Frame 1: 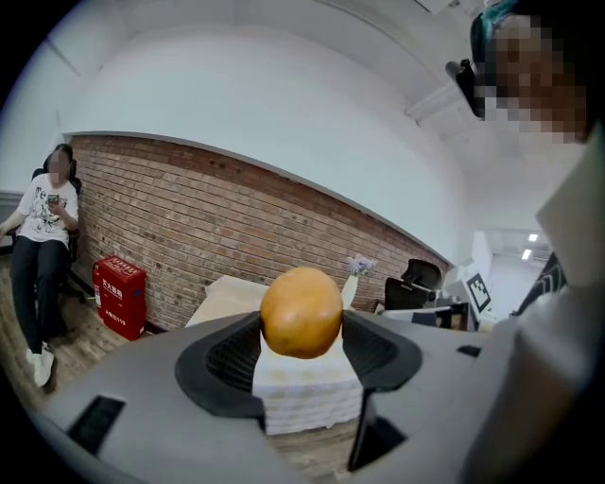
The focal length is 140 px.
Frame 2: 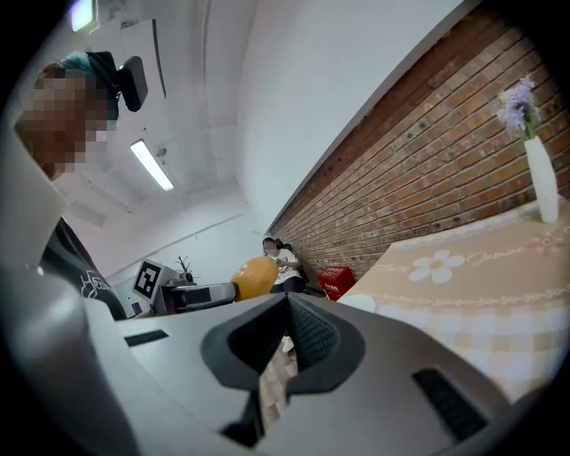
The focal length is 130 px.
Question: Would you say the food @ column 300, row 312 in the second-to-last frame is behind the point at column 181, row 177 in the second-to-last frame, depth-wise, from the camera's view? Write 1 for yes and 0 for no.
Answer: 0

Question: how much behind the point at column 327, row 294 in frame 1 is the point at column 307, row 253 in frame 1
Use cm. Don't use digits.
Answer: ninety-one centimetres

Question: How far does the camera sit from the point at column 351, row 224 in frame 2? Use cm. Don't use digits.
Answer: one hundred three centimetres

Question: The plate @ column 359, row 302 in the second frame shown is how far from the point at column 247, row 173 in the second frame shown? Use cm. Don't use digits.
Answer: two hundred fifty-eight centimetres

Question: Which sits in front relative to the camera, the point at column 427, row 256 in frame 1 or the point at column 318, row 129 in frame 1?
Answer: the point at column 318, row 129 in frame 1

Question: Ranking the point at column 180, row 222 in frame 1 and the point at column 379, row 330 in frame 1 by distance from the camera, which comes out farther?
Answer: the point at column 180, row 222 in frame 1

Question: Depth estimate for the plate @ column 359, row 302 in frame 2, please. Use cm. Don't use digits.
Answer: thirty-seven centimetres

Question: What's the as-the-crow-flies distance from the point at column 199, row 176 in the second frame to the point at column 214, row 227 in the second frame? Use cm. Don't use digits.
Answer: one hundred twenty-three centimetres

